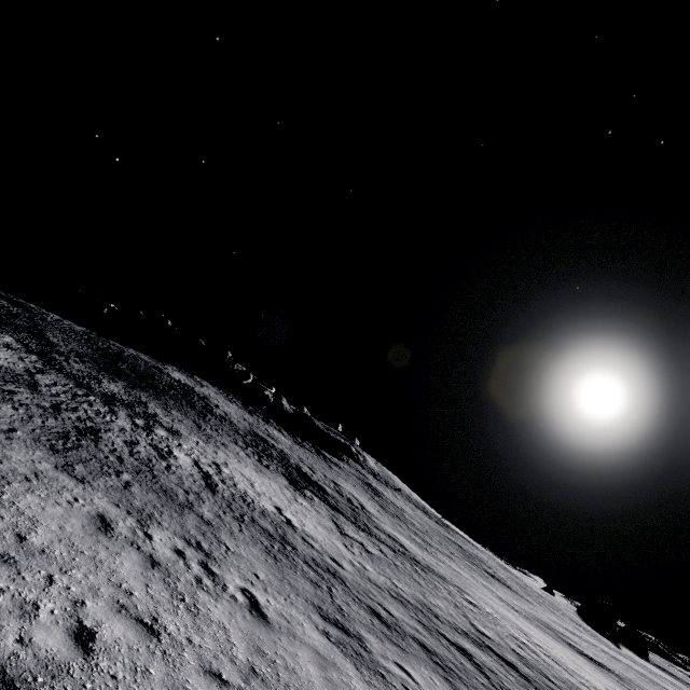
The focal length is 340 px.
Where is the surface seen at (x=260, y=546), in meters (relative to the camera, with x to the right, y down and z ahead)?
(-2.93, 6.96, 11.95)

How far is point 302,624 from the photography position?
8305mm

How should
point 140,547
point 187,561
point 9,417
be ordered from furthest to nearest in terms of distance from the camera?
point 9,417, point 187,561, point 140,547

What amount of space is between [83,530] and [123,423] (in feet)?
40.3

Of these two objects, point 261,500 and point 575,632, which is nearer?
point 261,500

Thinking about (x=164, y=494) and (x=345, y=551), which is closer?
(x=164, y=494)

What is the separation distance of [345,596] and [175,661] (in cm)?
809

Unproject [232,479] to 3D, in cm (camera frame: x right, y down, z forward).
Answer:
(-616, 734, 1888)

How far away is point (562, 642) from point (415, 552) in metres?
14.0

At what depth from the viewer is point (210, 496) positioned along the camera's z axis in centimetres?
1418

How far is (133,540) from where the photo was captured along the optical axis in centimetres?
784

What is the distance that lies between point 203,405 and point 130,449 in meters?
22.2

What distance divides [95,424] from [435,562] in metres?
28.9

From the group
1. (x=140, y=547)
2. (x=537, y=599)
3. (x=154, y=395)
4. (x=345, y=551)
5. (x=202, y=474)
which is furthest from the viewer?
(x=537, y=599)

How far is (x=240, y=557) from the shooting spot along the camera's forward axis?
10.2 m

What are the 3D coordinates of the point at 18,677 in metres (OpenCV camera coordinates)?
(-3.49, 3.56, 3.69)

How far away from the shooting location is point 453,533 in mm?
61469

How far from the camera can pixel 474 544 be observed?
65500 millimetres

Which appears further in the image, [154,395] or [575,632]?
[575,632]

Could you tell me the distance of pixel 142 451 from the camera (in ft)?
49.0

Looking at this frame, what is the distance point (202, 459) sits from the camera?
1922 cm

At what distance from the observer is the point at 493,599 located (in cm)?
2888

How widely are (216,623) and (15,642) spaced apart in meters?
3.34
